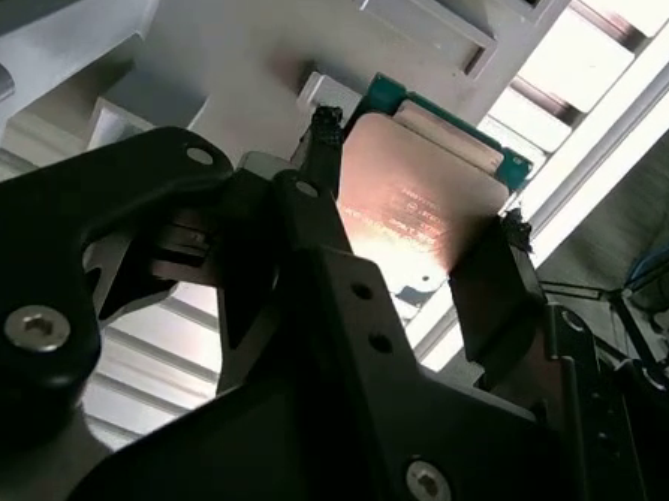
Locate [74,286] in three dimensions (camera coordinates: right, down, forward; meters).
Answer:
(-0.031, 0.004, 0.072)

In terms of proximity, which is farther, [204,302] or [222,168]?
[204,302]

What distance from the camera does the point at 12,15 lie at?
0.473 feet

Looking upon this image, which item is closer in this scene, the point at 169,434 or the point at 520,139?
the point at 169,434

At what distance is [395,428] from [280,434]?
0.014 metres

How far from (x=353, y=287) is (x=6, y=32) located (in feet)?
0.354

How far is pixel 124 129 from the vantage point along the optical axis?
27.1 cm

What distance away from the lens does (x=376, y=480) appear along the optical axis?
6.1cm

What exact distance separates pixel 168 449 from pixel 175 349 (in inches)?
12.00

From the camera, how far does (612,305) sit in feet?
3.985

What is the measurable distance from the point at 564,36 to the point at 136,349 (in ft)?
0.933

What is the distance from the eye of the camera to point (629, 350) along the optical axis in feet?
3.855

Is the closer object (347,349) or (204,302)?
(347,349)

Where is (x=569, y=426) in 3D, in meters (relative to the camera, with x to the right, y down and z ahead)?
(0.034, 0.025, 0.083)

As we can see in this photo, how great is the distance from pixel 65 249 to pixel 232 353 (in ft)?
0.115

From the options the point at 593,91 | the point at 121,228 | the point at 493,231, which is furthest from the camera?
the point at 593,91

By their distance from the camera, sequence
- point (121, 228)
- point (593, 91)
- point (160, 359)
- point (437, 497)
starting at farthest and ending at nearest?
point (160, 359)
point (593, 91)
point (121, 228)
point (437, 497)

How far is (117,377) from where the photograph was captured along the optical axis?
0.373 m

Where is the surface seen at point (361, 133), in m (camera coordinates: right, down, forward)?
(0.006, -0.027, 0.136)

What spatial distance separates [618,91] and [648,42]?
0.023 m

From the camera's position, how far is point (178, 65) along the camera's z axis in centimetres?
25.3

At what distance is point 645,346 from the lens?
3.481 feet

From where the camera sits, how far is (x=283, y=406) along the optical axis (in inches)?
2.90
